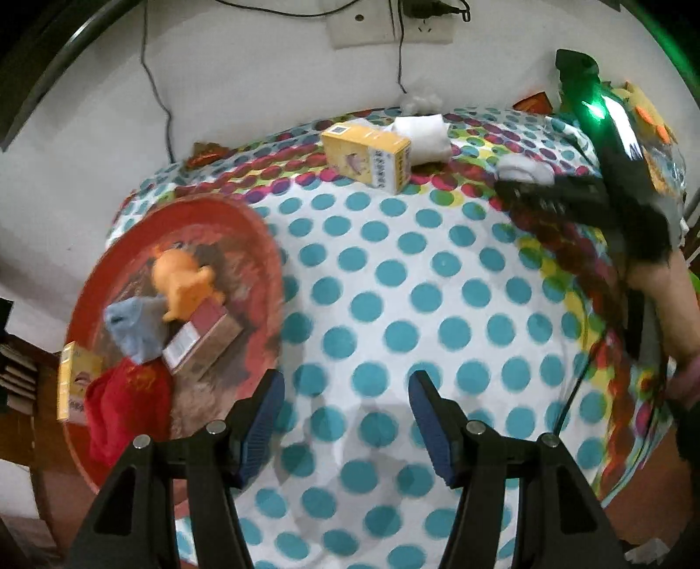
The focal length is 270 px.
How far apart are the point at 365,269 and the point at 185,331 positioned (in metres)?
0.148

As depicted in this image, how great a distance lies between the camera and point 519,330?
166 millimetres

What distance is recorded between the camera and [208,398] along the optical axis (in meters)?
0.180

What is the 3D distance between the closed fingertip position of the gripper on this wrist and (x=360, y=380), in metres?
0.046

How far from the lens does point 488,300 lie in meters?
0.181

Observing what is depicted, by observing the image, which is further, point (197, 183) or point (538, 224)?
point (197, 183)

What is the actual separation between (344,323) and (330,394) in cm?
5.1

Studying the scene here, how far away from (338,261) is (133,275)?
266 mm

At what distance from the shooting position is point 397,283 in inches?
7.84

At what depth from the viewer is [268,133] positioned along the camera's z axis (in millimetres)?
340

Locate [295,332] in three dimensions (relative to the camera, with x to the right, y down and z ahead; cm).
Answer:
(-3.7, 2.2, 19.5)

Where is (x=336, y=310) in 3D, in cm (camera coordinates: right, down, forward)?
(-0.7, 0.6, 19.8)

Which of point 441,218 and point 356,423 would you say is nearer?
point 356,423

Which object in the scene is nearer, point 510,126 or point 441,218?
point 441,218

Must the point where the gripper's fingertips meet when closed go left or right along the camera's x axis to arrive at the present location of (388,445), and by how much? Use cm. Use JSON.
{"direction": "right", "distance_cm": 2.7}

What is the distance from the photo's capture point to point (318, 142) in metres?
0.307

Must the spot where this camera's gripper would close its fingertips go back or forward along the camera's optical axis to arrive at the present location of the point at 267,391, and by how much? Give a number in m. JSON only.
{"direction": "back", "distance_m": 0.035}

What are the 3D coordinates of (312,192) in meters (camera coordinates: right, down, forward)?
(-0.035, -0.114, 0.260)

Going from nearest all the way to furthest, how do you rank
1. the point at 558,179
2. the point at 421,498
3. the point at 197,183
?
the point at 421,498 → the point at 558,179 → the point at 197,183

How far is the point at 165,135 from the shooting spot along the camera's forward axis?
0.288 m

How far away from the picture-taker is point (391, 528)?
12.3 cm

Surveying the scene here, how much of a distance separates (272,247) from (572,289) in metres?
0.248

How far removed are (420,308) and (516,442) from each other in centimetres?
12.8

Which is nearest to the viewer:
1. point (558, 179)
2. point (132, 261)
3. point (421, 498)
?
point (421, 498)

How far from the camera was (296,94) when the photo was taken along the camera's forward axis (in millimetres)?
292

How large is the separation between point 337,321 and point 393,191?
13.7 centimetres

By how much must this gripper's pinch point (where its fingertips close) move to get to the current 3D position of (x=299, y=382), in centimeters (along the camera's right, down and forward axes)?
(-3.2, 2.1, 4.7)
